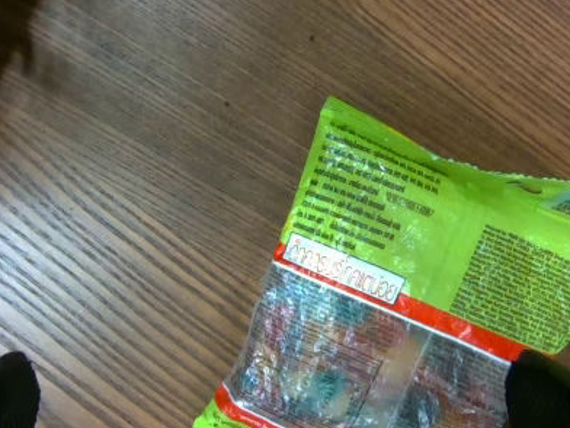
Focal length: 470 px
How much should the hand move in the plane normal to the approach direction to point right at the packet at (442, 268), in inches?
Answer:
Right: 2.7 in; down: 1.3 in
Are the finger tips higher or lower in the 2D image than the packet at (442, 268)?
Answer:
Lower
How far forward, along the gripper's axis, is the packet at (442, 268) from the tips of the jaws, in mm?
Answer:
Roughly 90 mm
